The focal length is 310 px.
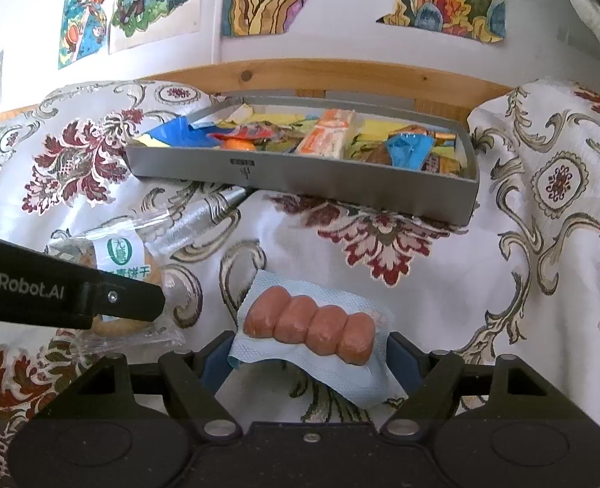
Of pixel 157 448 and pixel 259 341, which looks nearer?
pixel 157 448

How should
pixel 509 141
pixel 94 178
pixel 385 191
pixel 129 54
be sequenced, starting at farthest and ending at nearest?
pixel 129 54 > pixel 94 178 > pixel 509 141 > pixel 385 191

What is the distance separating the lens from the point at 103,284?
0.264 feet

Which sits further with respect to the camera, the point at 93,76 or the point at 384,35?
the point at 93,76

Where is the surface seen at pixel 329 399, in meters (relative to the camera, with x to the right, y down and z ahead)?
(0.013, 0.071, 0.130)

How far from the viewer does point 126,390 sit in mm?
63

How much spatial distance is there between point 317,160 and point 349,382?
0.530 ft

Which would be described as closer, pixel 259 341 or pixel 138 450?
pixel 138 450

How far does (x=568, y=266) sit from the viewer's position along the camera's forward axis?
0.145 m

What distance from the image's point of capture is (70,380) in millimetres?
139

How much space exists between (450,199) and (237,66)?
431 mm

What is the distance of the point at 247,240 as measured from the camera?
0.213 m

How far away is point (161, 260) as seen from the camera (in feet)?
0.650

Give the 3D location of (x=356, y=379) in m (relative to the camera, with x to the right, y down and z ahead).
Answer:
(0.023, 0.055, 0.117)

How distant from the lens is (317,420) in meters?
0.123

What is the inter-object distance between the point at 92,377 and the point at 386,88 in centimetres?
49.3

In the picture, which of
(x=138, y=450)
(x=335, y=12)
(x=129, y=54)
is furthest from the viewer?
(x=129, y=54)

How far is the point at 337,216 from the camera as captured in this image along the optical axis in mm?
223

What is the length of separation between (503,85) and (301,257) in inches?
17.62

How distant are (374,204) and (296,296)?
0.376 feet

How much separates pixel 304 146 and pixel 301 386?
185 mm

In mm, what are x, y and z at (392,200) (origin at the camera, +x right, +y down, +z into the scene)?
(67, -32, 221)

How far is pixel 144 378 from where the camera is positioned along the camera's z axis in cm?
7.7
